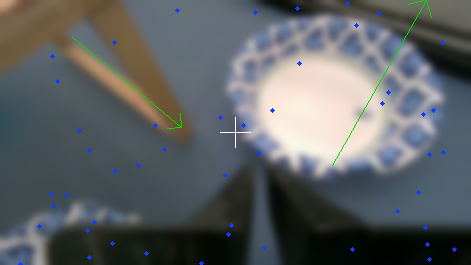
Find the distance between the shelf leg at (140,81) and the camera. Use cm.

approx. 17.2 centimeters

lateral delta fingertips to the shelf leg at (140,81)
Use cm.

left by 8.3 centimeters

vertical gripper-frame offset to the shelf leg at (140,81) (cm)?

up by 3.1 centimeters

